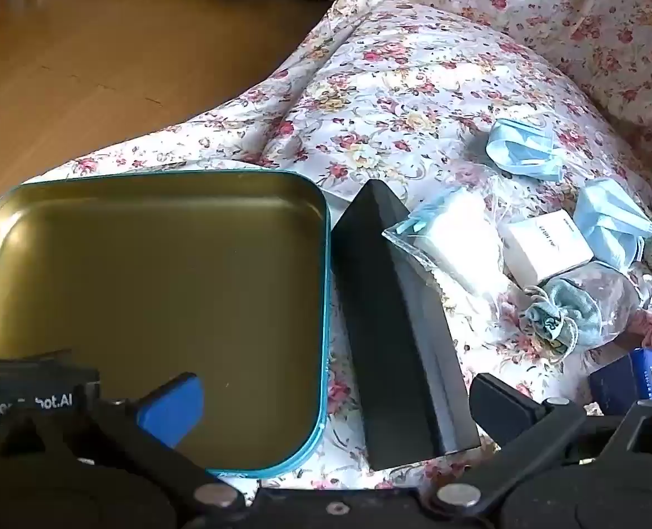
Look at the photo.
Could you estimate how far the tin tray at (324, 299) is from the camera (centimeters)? 23.8cm.
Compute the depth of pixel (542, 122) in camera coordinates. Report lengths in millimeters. 434mm.
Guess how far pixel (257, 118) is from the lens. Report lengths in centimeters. 50.0cm.
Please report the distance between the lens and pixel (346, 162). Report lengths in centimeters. 35.4cm.
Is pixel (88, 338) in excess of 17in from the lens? No.
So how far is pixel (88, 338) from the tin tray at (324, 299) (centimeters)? 17.3cm.
